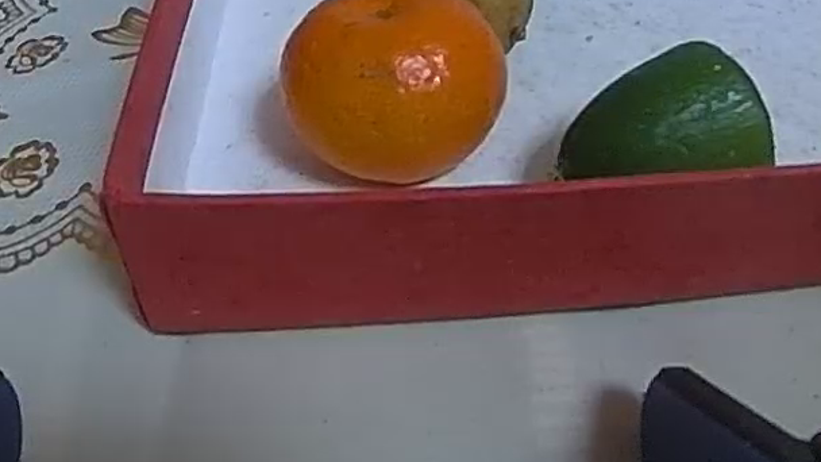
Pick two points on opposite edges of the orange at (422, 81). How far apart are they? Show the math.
Physical size ≈ 4.4 cm
Edges: (283, 96), (506, 72)
Size in the image = √((506 − 283)² + (96 − 72)²) = 224 px
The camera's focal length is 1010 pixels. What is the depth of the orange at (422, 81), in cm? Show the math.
Depth = focal length × physical size ÷ size in the image = 1010 × 4.4 ÷ 224 = 19.8 cm
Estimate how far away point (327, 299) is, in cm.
17.2
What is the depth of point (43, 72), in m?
0.264
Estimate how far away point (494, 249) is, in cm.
16.3
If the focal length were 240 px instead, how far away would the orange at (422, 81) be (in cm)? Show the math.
Depth = focal length × physical size ÷ size in the image = 240 × 4.4 ÷ 224 = 4.7 cm
